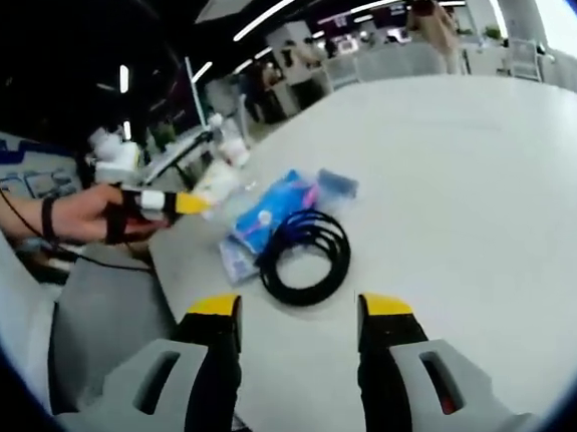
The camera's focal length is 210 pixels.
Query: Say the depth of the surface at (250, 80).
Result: Somewhere near 144.9 inches.
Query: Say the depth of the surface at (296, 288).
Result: Somewhere near 8.2 inches.
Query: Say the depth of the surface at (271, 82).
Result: Somewhere near 142.5 inches.
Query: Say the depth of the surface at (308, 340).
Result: Somewhere near 6.9 inches.
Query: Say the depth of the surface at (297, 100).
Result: Somewhere near 136.1 inches.
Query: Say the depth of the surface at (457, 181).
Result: Somewhere near 8.6 inches.
